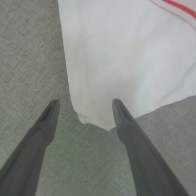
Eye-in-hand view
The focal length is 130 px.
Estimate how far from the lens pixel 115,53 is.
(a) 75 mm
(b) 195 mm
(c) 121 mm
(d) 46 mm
(c) 121 mm
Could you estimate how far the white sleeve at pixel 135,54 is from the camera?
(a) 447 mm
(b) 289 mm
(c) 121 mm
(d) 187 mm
(c) 121 mm
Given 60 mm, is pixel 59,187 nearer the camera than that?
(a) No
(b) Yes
(a) No
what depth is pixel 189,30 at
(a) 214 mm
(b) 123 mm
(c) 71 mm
(b) 123 mm
